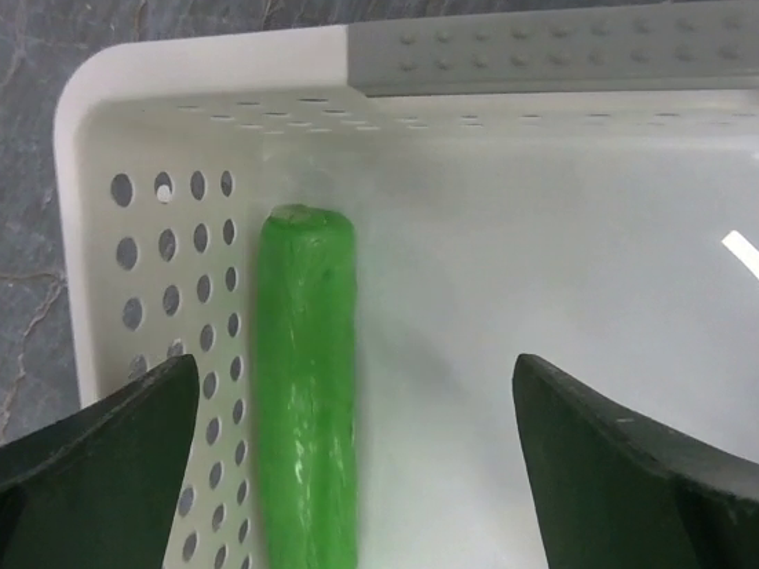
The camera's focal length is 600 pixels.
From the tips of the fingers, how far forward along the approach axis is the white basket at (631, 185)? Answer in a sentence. The forward distance from the fingertips along the tool axis to the white basket at (631, 185) is 5.1 cm.
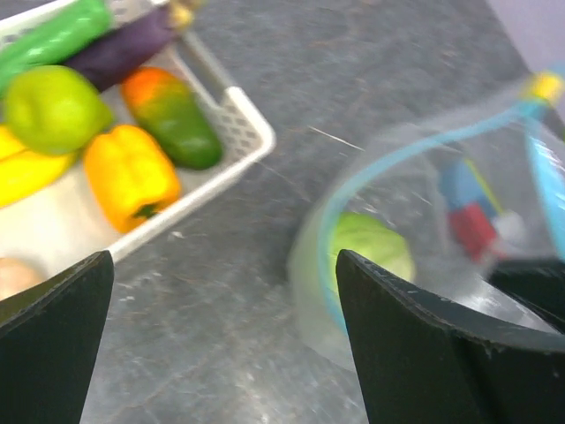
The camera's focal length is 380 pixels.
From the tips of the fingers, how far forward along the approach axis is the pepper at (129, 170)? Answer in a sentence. The forward distance from the fingertips along the tool axis to the pepper at (129, 170) is 13.5 cm.
